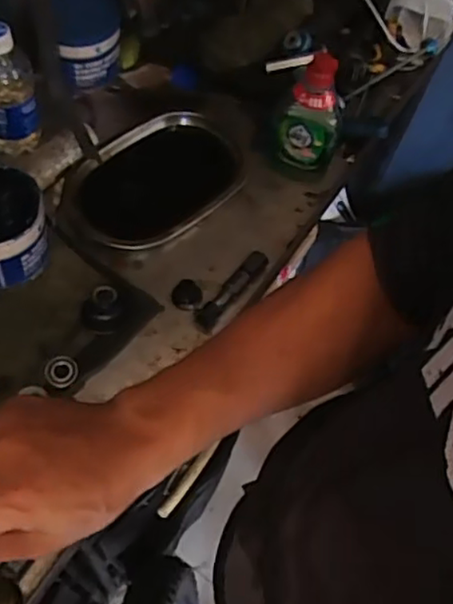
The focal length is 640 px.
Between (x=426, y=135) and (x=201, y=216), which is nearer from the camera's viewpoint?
(x=201, y=216)

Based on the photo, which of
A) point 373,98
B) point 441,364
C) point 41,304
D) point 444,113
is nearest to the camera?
point 441,364

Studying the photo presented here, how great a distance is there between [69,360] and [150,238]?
166mm

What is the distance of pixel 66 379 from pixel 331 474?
0.306 metres

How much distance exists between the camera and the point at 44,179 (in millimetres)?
714

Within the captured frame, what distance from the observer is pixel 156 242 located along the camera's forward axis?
0.700 metres

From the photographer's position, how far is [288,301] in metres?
0.449

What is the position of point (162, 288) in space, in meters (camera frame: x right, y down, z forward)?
(-0.069, -0.014, 0.683)

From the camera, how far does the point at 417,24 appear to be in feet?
2.864

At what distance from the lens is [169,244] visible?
0.704m

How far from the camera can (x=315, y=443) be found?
464mm

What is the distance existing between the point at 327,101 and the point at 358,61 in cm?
18.7

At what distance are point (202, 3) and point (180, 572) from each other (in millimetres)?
815

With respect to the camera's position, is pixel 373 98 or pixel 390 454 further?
pixel 373 98

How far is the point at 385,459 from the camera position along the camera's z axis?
327 millimetres

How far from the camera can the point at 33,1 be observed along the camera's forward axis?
2.235 ft

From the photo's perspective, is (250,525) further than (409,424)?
Yes

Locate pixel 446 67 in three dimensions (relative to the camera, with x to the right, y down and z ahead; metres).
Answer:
(0.365, -0.390, 1.062)

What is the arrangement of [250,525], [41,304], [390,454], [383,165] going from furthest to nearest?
[383,165] → [41,304] → [250,525] → [390,454]

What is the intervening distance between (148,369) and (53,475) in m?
0.290

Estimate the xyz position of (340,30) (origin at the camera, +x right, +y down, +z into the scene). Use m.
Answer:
(0.159, -0.377, 0.879)

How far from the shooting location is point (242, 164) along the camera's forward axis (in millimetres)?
767

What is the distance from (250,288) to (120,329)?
143mm
